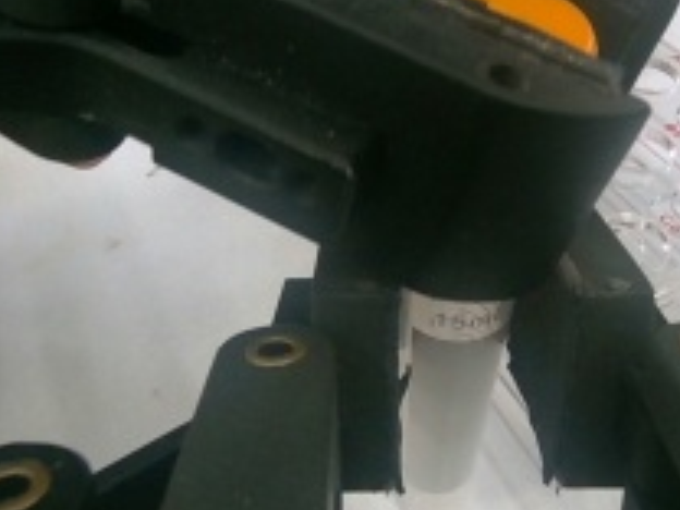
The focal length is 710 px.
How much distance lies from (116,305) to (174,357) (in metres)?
0.033

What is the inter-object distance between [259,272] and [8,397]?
0.086 metres

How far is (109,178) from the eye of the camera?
0.958 ft

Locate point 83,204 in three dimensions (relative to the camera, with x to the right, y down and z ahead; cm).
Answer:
(-9.8, -2.0, 28.3)

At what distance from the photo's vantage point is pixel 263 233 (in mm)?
263

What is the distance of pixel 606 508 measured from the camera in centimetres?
18.3

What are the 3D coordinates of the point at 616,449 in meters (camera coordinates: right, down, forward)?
(0.036, 0.026, 0.090)

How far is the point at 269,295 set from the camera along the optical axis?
0.243 meters

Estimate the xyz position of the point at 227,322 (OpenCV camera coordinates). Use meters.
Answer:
(-0.036, 0.022, 0.238)

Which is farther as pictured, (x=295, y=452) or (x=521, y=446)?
(x=521, y=446)

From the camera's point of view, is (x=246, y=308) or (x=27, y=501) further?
(x=246, y=308)

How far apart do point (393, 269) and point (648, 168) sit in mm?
110

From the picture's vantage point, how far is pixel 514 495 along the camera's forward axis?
0.617ft

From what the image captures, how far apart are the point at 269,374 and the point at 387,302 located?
0.65 inches

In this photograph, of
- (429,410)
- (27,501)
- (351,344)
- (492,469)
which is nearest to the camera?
(27,501)

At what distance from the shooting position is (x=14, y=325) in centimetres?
24.6

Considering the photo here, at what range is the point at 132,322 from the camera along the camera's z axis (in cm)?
24.2

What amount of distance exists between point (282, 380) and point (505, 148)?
34mm

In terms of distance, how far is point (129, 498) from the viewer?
0.255 feet

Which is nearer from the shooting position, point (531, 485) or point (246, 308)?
point (531, 485)

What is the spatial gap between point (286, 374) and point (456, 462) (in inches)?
2.30

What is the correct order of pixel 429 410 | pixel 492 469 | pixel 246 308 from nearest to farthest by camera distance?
1. pixel 429 410
2. pixel 492 469
3. pixel 246 308

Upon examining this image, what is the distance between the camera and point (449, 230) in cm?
8.3
